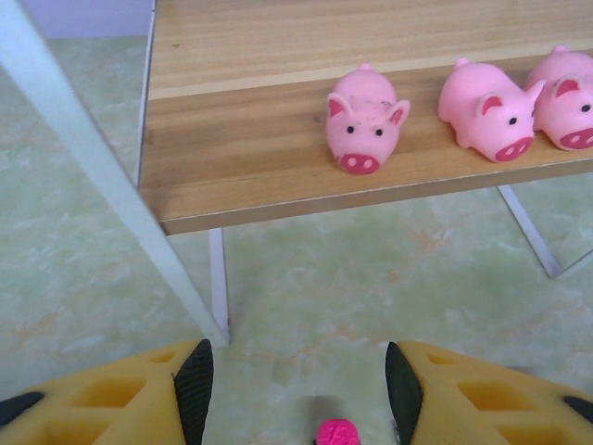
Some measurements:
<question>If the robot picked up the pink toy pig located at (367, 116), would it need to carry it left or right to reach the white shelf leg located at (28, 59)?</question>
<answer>left</answer>
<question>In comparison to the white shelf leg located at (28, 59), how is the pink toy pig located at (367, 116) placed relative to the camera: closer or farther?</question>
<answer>farther</answer>
